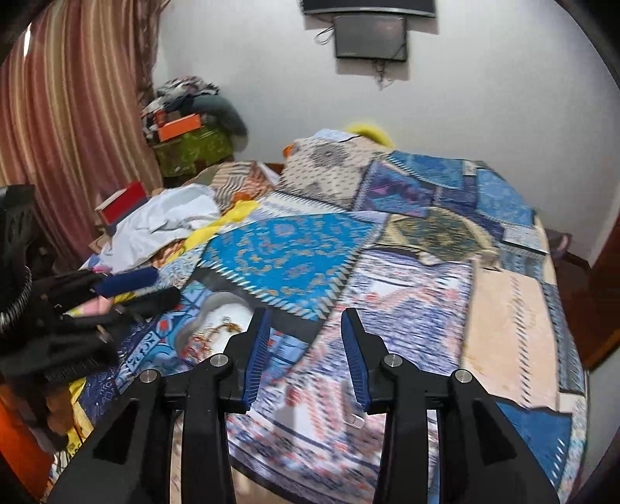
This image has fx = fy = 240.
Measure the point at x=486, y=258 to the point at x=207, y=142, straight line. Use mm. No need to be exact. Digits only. 1656
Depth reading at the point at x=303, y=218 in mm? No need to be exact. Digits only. 433
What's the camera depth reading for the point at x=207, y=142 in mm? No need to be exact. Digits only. 1417
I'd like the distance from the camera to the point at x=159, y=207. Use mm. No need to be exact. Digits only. 770
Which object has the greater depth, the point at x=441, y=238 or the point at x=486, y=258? point at x=441, y=238
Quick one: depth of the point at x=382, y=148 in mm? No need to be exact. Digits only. 697
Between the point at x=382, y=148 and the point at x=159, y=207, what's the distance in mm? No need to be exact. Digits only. 817
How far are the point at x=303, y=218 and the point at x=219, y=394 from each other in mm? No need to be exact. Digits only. 387
